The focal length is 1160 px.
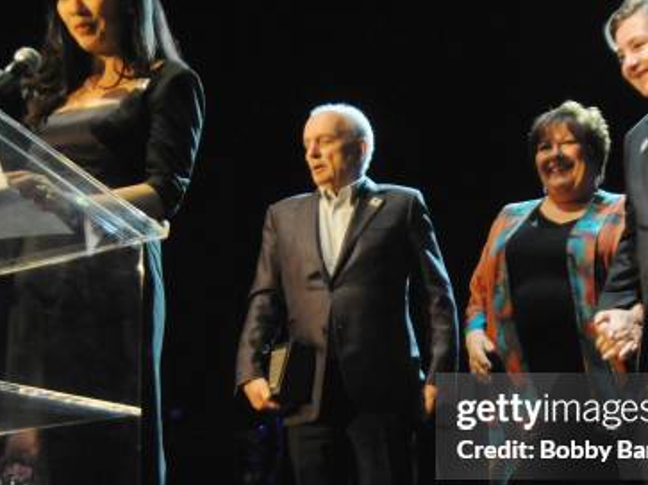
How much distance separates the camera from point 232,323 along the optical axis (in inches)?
230

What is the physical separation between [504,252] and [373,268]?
34 cm

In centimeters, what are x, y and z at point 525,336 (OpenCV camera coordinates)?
(49, 23, 280)

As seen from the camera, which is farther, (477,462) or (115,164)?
(477,462)

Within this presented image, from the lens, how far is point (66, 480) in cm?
157

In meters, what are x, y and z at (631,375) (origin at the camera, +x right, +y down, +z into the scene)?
(0.64, 0.28, 2.42)

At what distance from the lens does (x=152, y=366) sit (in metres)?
1.89

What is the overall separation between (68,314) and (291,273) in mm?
1424

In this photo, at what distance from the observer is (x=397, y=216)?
112 inches

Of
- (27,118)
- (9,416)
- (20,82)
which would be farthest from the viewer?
(27,118)

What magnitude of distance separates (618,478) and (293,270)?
923 millimetres

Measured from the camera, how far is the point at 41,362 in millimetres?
1423

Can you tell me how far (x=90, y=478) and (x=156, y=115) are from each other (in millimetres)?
720

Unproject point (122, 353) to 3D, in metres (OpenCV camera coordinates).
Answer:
(-0.28, 0.15, 1.60)

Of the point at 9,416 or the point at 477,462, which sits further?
the point at 477,462

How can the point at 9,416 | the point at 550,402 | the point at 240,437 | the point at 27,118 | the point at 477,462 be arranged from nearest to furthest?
1. the point at 9,416
2. the point at 27,118
3. the point at 550,402
4. the point at 477,462
5. the point at 240,437

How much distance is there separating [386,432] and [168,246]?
3.19 metres

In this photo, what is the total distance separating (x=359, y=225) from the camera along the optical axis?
2845 millimetres

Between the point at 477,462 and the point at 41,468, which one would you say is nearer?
the point at 41,468

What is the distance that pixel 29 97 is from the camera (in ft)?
7.29

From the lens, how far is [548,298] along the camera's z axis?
9.09 ft

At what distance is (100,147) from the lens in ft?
6.73

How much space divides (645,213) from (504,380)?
0.64m
